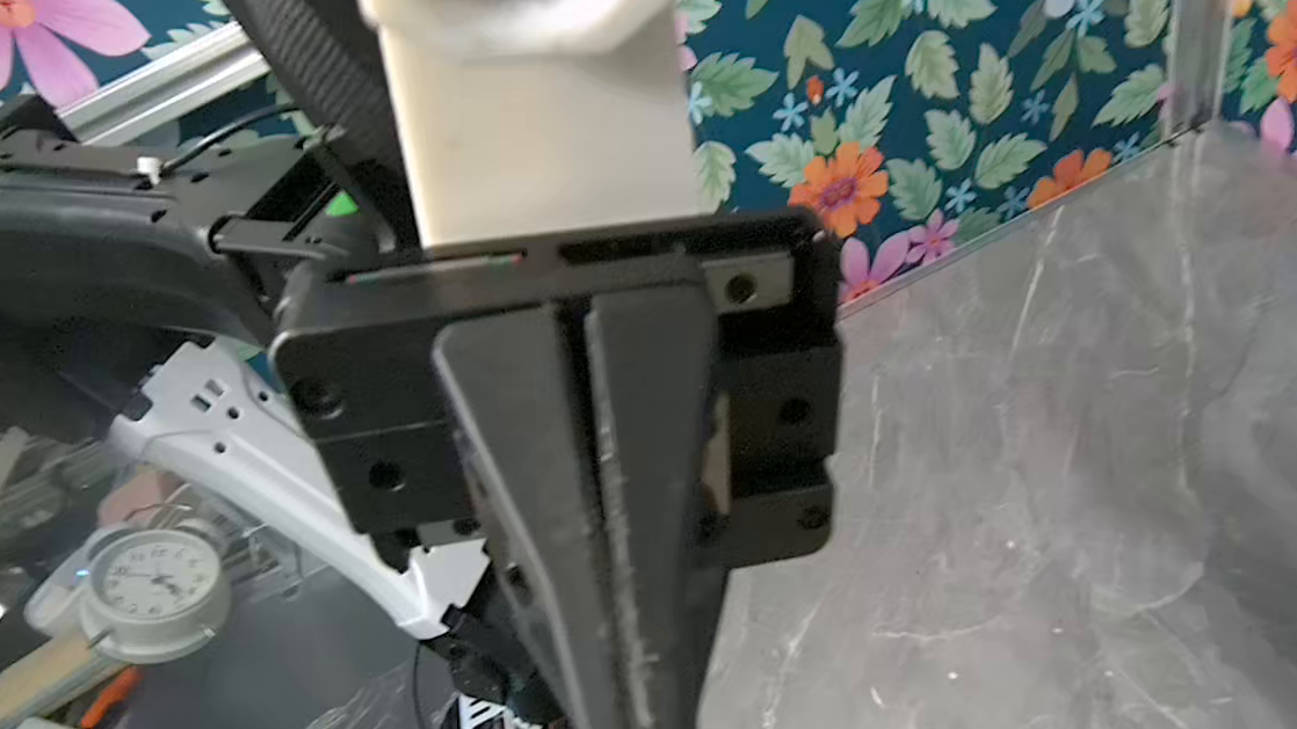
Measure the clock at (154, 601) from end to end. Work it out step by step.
Physical size ≈ 11.6 cm
Edges: (154, 530), (154, 662)
Size in pixels = 662 - 530 = 132 px
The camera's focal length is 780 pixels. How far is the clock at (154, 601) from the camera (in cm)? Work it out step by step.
Distance = focal length × physical size / size in pixels = 780 × 11.6 / 132 = 68.5 cm
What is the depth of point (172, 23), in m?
0.54
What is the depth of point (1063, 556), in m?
0.54
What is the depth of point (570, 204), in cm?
13.9
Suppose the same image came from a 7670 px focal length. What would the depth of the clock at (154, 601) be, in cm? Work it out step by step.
Distance = focal length × physical size / size in pixels = 7670 × 11.6 / 132 = 674.0 cm
